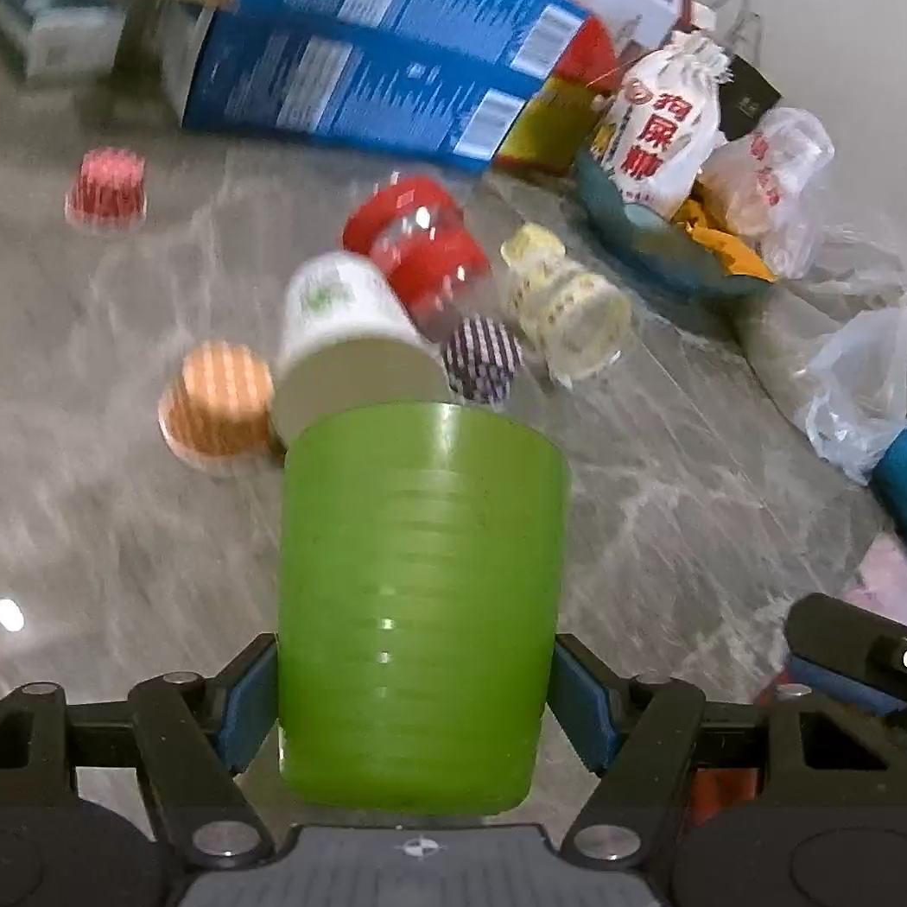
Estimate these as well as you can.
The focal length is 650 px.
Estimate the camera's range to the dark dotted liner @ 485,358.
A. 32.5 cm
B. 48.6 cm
A. 32.5 cm

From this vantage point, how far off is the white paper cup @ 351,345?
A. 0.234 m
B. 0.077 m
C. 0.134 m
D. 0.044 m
A. 0.234 m

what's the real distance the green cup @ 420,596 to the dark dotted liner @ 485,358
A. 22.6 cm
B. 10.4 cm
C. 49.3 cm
A. 22.6 cm

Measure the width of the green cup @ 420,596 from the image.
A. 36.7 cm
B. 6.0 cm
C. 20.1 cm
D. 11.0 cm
B. 6.0 cm

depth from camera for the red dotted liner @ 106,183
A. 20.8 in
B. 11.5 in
B. 11.5 in

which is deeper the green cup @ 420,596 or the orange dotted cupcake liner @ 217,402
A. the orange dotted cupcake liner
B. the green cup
A. the orange dotted cupcake liner

